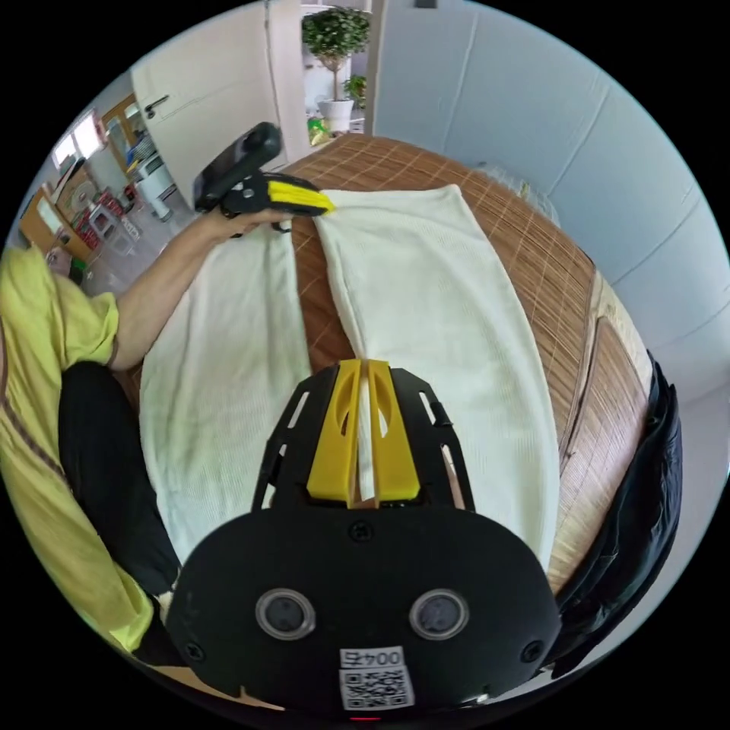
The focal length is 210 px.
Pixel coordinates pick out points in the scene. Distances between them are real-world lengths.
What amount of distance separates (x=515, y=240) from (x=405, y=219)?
19.1 centimetres

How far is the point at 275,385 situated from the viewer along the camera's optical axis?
0.206 metres

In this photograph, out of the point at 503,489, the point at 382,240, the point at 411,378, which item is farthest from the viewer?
the point at 382,240

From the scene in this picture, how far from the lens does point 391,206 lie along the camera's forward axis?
0.254 meters

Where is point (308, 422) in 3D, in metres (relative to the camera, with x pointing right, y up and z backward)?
(-0.023, -0.020, -0.081)

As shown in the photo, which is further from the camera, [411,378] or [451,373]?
[451,373]

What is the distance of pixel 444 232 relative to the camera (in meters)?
0.248

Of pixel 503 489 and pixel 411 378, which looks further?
pixel 503 489

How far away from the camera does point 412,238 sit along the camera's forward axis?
0.241 meters

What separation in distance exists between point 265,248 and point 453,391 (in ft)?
0.919

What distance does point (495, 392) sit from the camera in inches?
7.79

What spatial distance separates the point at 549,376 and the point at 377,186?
1.260 feet

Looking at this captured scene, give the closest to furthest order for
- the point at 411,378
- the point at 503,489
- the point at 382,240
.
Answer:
1. the point at 411,378
2. the point at 503,489
3. the point at 382,240

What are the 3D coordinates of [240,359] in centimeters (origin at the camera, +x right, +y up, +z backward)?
(-13.5, 1.2, -20.4)

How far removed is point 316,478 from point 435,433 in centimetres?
4.6

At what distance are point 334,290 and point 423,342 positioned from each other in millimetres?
108

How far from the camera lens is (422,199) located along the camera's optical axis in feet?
0.858

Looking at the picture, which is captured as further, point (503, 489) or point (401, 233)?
point (401, 233)

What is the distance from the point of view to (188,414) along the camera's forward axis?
197mm

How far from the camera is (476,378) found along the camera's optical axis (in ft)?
0.659

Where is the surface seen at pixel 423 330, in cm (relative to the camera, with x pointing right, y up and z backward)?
(5.8, 4.1, -21.1)

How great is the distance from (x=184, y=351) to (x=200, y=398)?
64 mm

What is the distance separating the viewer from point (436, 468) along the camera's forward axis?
0.212 feet
